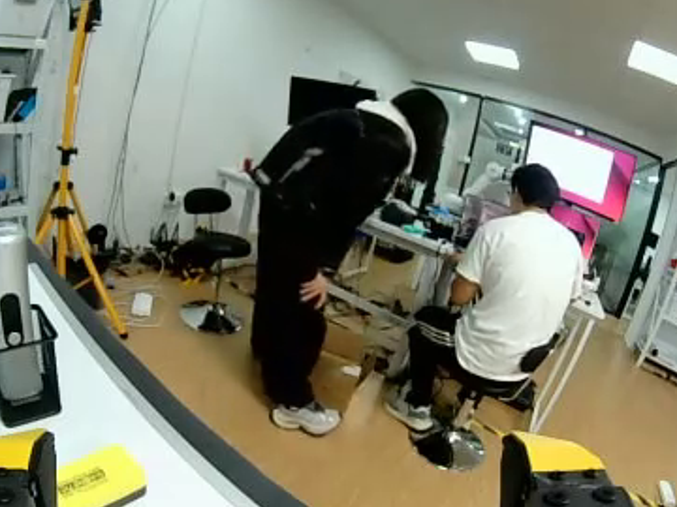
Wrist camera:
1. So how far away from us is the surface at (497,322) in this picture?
124.1 centimeters
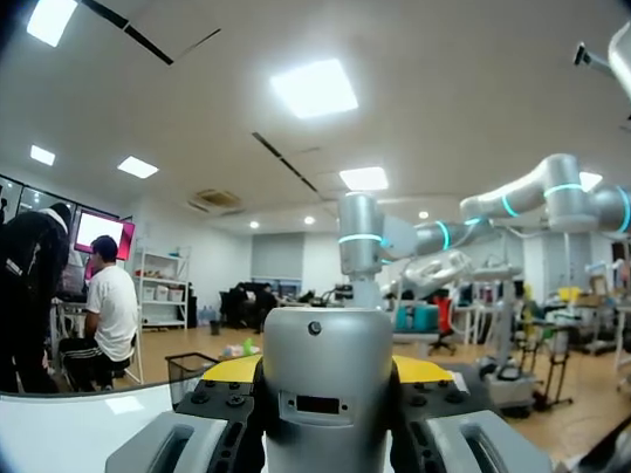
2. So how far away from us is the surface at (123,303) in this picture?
118.3 centimeters
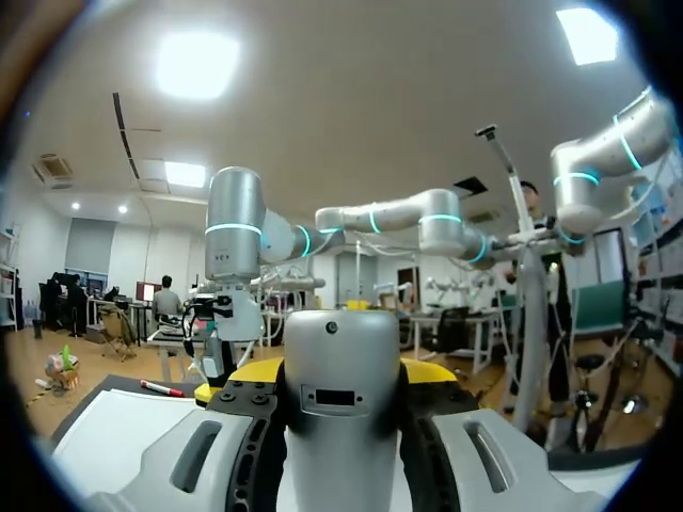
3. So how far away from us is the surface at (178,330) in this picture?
113.6 centimeters
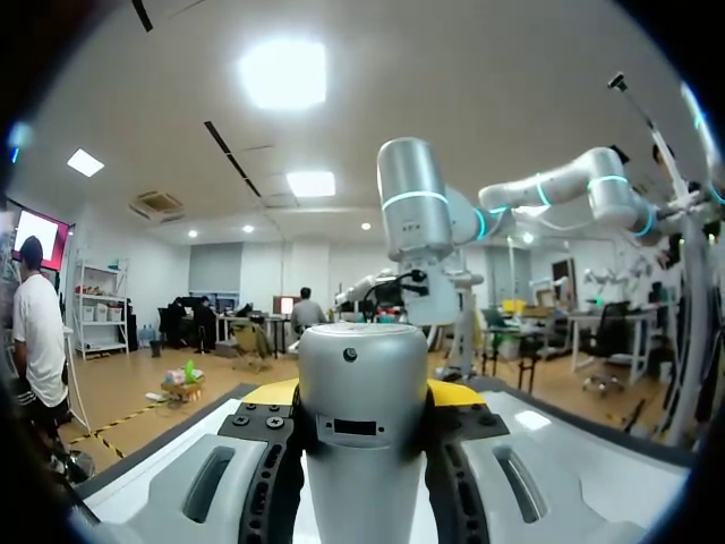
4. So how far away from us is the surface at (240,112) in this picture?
153.2 centimeters
